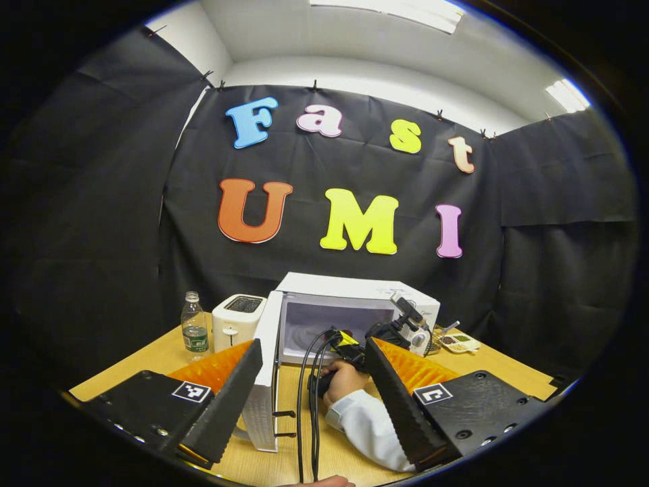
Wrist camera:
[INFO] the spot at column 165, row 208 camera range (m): 0.694
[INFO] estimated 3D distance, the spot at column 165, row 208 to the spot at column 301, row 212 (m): 0.575
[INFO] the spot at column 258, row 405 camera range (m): 0.128
